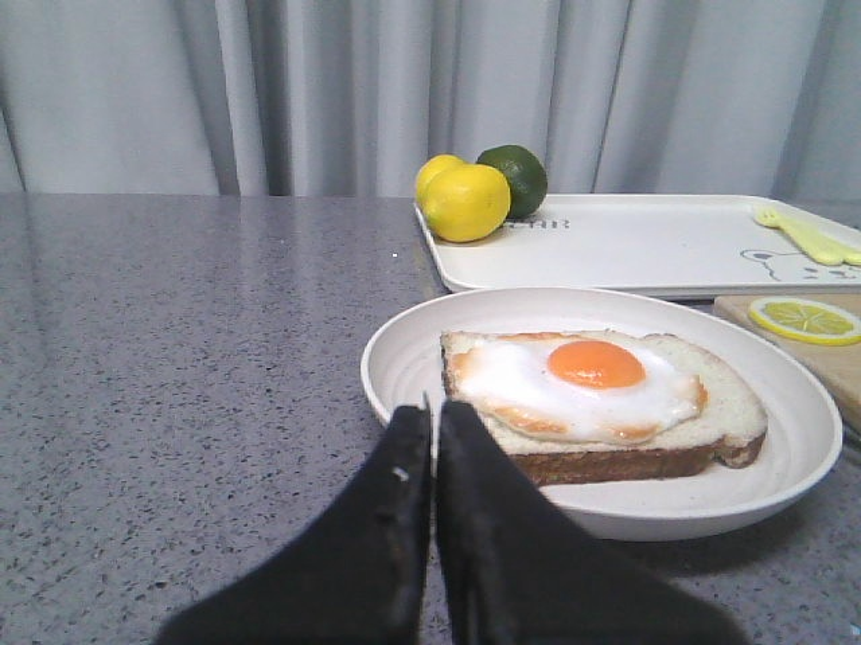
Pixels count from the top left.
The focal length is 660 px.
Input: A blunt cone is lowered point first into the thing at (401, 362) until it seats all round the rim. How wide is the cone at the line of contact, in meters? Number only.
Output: 0.193
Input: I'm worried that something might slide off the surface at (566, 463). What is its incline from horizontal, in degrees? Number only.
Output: 85
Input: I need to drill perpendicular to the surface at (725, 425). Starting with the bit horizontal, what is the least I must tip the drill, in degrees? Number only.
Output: 87
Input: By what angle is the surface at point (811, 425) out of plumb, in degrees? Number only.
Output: 31
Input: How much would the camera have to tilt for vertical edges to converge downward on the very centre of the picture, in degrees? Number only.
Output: 66
